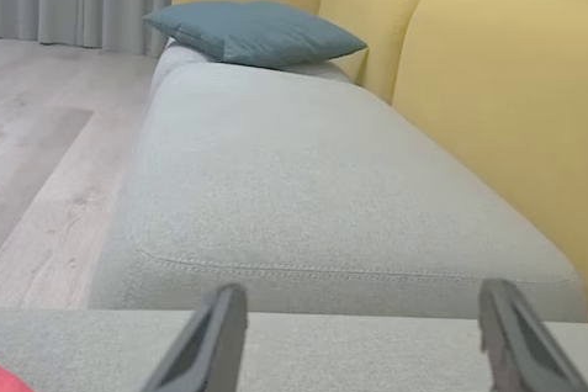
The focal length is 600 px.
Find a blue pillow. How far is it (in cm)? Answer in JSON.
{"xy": [268, 35], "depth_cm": 162.0}
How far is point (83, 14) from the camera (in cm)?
328.8
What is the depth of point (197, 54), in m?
1.642
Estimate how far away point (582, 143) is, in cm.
82.7
